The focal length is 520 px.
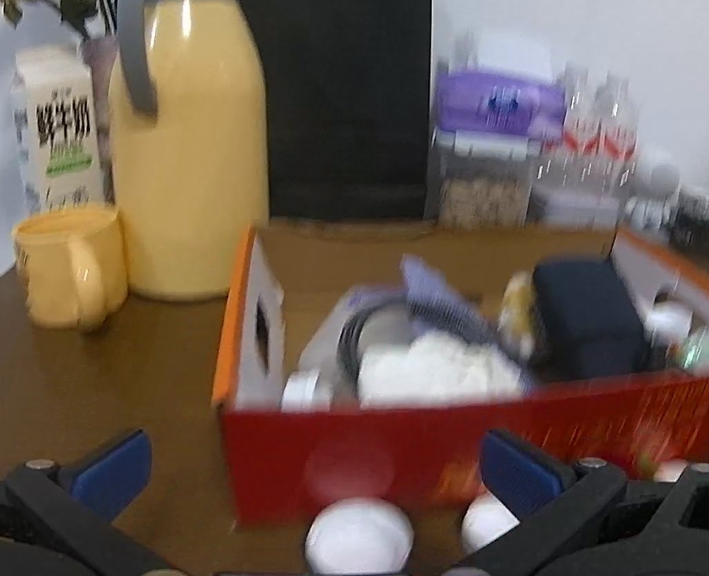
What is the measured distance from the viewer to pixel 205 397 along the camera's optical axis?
0.30 meters

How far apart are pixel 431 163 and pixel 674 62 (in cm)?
45.3

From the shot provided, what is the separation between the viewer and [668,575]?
0.05 meters

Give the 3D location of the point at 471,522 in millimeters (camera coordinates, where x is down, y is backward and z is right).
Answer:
(101, -206, 52)

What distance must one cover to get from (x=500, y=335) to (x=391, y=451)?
173 mm

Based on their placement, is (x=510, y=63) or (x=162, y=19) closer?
(x=162, y=19)

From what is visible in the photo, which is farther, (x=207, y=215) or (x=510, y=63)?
(x=510, y=63)

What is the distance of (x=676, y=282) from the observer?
0.35 m

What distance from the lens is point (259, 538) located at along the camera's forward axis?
20.5 centimetres

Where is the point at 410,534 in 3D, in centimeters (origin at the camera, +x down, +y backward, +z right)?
(10.2, -19.7, 2.5)

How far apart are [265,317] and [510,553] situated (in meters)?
0.27

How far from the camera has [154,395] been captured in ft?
0.98

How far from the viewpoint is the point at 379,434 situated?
19.0cm

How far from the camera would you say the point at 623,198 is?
2.201 feet

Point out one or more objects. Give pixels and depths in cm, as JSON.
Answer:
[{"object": "small white round cup", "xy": [360, 535], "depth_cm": 19.1}]

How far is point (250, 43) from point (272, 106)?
0.11 meters

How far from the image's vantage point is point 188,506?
0.719ft

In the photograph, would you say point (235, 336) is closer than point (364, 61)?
Yes
